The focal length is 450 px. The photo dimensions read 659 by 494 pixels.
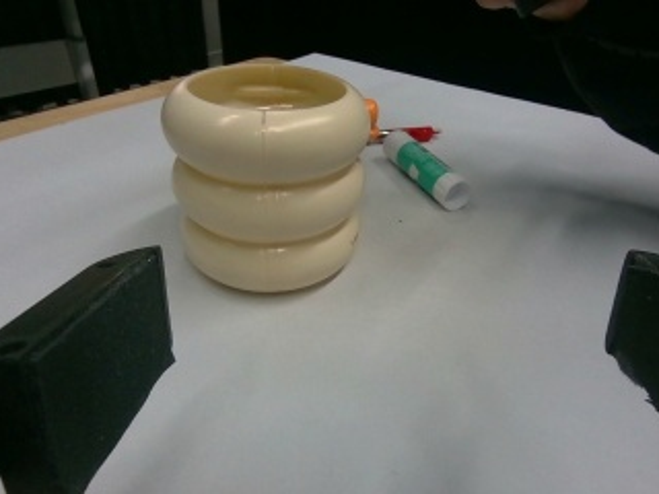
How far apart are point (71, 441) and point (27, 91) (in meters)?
1.920

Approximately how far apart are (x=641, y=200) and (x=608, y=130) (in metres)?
0.177

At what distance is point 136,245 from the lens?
0.276m

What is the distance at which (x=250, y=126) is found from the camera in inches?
7.47

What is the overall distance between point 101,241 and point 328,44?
122.0 cm

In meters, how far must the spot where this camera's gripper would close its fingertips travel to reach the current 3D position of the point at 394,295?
0.141

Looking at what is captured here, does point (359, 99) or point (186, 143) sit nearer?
point (186, 143)

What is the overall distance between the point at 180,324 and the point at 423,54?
1.102 meters

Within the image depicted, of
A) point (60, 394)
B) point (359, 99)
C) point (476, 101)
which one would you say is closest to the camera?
point (60, 394)

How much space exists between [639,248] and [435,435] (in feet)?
0.739

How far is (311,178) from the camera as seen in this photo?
0.206 m

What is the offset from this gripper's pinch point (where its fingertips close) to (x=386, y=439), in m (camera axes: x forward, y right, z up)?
(0.067, 0.009, -0.070)

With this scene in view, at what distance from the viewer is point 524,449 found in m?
0.178

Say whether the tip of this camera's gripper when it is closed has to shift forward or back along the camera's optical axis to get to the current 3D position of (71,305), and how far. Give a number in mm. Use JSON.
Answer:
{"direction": "back", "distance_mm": 47}

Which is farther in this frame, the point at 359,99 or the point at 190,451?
the point at 359,99

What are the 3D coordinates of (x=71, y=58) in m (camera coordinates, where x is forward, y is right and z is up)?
(1.637, -0.931, 0.680)

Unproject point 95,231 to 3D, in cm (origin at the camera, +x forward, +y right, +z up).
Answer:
(28.6, -14.7, 1.0)

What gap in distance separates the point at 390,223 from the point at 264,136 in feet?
0.469

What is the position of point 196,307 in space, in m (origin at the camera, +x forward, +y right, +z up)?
(0.235, -0.069, -0.032)

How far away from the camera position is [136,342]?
0.077 m

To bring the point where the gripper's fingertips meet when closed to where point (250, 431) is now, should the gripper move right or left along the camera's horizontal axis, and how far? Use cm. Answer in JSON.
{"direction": "left", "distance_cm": 4.6}

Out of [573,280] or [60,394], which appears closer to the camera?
[60,394]

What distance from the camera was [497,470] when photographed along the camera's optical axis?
0.559ft

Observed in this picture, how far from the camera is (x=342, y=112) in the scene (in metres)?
0.207

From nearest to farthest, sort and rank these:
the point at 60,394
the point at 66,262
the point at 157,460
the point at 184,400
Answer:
the point at 60,394 → the point at 157,460 → the point at 184,400 → the point at 66,262

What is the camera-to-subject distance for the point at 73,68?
165.8 centimetres

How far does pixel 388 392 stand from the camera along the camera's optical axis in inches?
7.79
